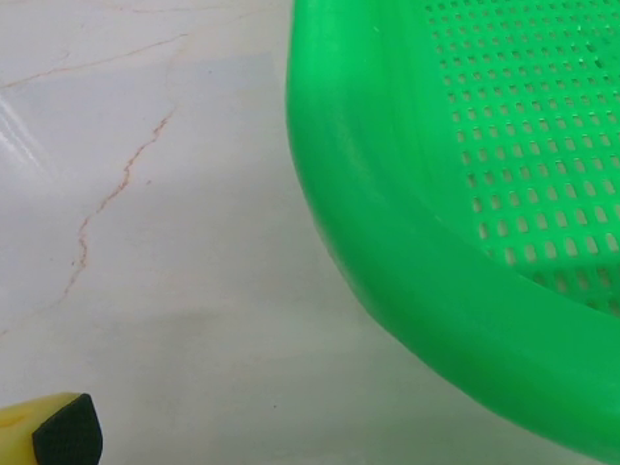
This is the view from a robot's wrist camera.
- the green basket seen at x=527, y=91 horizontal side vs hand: right
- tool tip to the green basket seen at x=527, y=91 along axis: 15 cm
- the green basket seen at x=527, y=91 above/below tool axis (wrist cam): up: 3 cm
